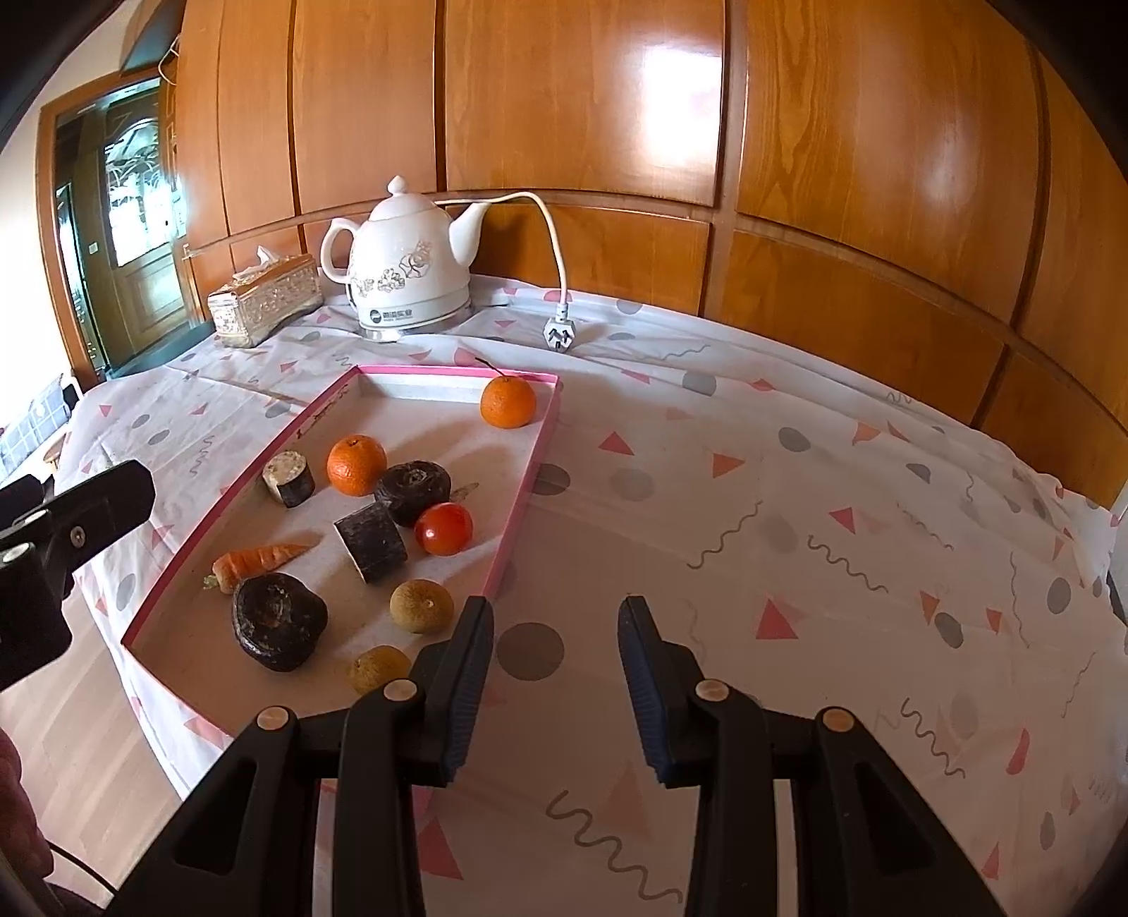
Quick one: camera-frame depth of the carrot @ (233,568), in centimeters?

19.1 cm.

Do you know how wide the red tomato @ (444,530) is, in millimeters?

30 mm.

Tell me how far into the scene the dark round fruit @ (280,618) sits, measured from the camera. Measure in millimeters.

166 mm.

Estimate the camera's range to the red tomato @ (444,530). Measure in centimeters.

21.6 cm.

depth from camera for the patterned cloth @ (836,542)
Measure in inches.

9.9 in.

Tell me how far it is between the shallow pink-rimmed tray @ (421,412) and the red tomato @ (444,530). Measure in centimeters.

15.7 cm.

